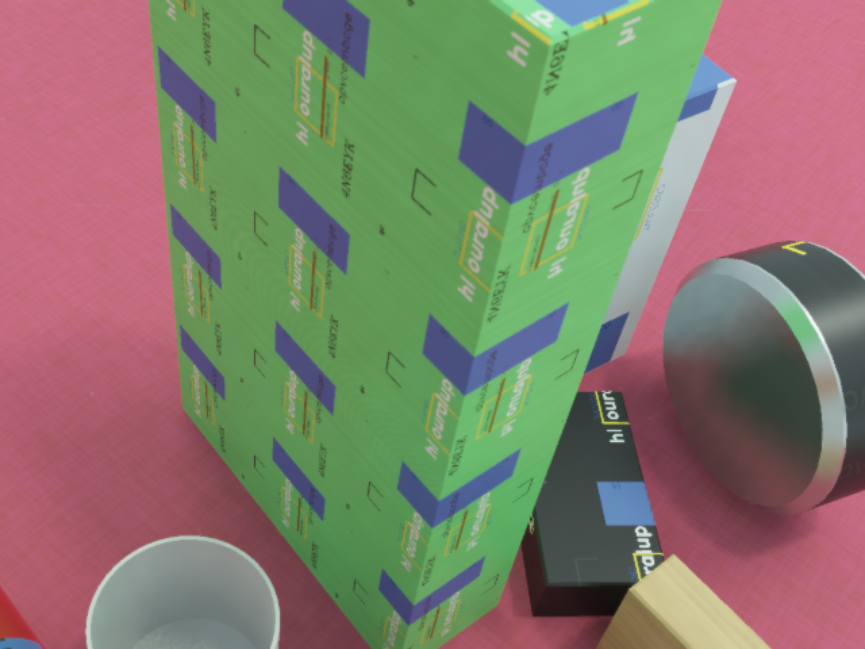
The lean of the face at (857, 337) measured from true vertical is 68°.
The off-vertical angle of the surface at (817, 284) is 86°.
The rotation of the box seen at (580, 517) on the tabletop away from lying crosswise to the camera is 85°.
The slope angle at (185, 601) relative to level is 87°.
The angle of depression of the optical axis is 48°.
